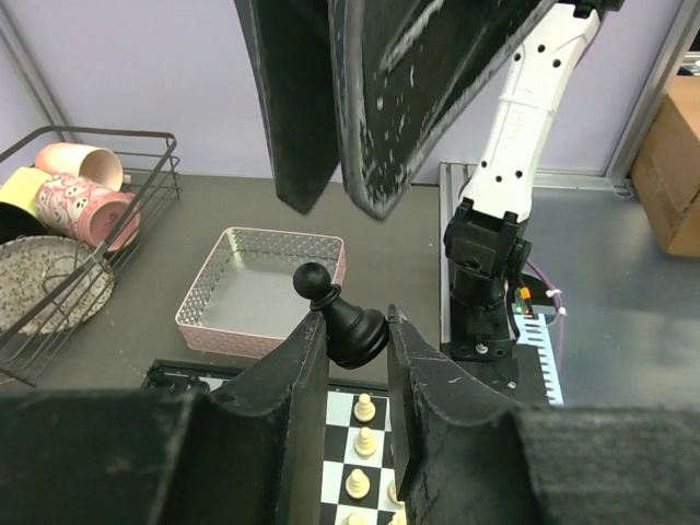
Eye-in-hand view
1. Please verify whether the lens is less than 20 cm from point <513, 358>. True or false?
False.
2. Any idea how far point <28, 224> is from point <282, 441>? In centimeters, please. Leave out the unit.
65.4
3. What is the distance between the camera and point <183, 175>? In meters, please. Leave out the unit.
0.786
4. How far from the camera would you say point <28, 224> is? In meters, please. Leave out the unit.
0.558
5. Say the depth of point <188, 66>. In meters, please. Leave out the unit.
0.699
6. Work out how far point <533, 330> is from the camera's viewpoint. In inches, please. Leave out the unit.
20.5
